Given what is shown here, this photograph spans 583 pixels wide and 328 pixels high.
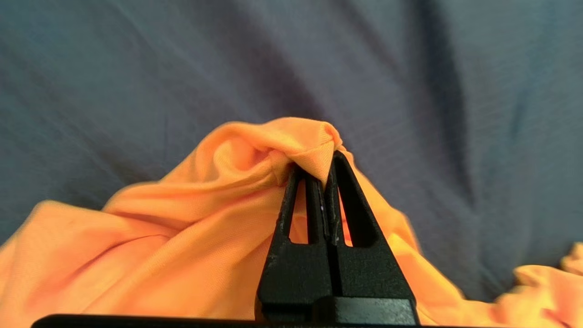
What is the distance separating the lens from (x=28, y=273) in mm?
116

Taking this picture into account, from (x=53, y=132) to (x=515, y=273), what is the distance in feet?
1.071

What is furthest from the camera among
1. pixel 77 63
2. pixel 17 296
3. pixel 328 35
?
pixel 328 35

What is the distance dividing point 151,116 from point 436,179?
0.632 ft

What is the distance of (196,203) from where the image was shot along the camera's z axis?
134 millimetres

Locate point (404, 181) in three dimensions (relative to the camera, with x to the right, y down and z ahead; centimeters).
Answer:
(7.9, 1.2, 20.7)

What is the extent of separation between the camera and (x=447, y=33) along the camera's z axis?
8.52 inches

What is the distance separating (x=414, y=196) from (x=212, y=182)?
5.71 inches

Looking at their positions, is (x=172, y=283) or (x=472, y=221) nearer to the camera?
(x=172, y=283)

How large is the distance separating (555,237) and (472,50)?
0.592 ft

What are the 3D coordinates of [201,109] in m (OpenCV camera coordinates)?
(-0.051, -0.031, 0.165)

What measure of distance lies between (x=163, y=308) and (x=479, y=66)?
0.266 meters

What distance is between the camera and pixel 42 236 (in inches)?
4.72

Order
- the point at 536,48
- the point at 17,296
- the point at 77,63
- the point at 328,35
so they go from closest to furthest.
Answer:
the point at 17,296 → the point at 77,63 → the point at 328,35 → the point at 536,48

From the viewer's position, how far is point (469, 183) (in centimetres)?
22.6

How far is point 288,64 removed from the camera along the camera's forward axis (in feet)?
0.591

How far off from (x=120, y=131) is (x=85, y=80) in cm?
2.9

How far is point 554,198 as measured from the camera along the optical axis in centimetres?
25.7

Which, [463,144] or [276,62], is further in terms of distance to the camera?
[463,144]

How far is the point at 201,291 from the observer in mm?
133

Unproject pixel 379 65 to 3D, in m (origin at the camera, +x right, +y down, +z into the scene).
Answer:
(0.060, -0.068, 0.202)

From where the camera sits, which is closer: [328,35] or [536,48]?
[328,35]

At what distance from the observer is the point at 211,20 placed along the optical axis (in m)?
0.166
